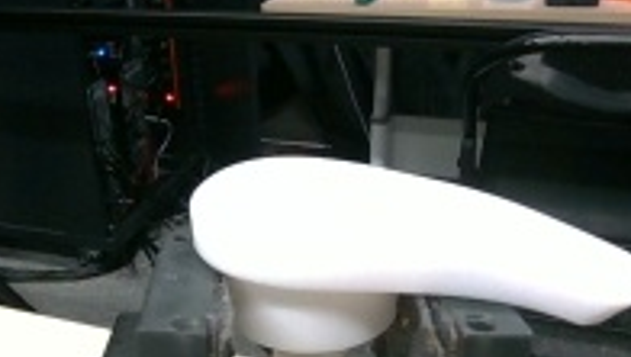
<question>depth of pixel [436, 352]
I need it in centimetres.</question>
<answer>8.1 centimetres from the camera.</answer>
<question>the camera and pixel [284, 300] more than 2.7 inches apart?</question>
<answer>Yes</answer>
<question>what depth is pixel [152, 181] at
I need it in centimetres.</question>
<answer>It's 200.3 centimetres away.</answer>
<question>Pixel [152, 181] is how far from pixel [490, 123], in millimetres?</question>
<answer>roughly 1016 millimetres</answer>
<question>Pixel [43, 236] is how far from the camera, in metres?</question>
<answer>Around 1.747 metres.</answer>
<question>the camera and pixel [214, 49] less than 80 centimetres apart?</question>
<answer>No</answer>
